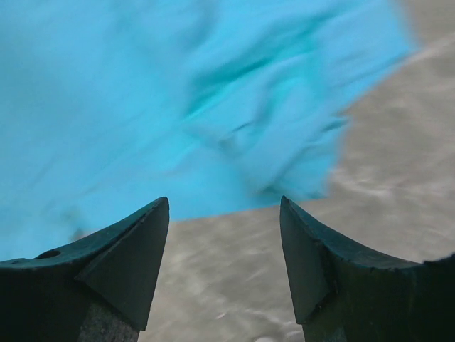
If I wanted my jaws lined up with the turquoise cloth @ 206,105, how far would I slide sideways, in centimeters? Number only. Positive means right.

-2.1

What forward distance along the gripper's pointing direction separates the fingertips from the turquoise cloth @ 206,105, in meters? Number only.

0.135

